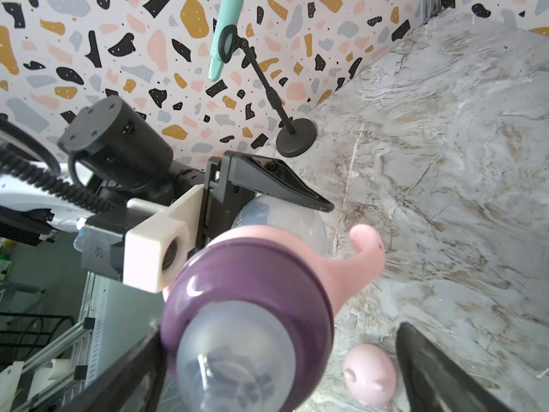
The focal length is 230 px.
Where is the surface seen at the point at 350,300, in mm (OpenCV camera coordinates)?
(128, 147, 381)

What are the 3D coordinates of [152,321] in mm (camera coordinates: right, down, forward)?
(-294, 261, 574)

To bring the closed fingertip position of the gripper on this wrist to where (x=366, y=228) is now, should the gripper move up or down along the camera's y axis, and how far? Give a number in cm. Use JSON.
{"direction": "up", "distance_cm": 3.7}

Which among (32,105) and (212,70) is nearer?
(212,70)

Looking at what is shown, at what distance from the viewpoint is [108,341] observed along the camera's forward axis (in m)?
0.62

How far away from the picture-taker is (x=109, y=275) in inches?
4.73

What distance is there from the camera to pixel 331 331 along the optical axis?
0.264ft

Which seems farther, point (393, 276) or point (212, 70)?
point (212, 70)

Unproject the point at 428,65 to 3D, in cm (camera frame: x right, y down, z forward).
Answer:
(35.6, -30.3, 51.5)

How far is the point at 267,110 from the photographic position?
684 mm

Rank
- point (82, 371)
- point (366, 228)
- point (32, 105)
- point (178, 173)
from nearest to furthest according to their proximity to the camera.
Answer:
point (366, 228) < point (178, 173) < point (32, 105) < point (82, 371)

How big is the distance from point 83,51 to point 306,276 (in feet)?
2.12

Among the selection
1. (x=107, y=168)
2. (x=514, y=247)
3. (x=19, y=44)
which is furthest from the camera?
(x=19, y=44)

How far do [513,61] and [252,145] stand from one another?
2.053 feet

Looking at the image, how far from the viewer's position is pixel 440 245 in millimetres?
350

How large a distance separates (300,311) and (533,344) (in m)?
0.37

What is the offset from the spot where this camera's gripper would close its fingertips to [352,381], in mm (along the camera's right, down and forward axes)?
(97, 160, 197)

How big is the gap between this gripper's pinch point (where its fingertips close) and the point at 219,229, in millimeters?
105

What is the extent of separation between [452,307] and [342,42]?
2.057ft

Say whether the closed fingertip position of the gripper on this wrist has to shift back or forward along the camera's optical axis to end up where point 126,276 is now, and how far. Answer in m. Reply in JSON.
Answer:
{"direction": "forward", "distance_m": 0.022}

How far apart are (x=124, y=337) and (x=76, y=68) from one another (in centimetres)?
58.6

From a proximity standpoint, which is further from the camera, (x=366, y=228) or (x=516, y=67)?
(x=516, y=67)

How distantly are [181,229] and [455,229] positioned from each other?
1.313 ft

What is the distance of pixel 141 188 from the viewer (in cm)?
20.6

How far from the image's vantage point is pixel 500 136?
0.38 metres

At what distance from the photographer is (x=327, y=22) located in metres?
0.57

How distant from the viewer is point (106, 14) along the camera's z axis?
1.498 ft
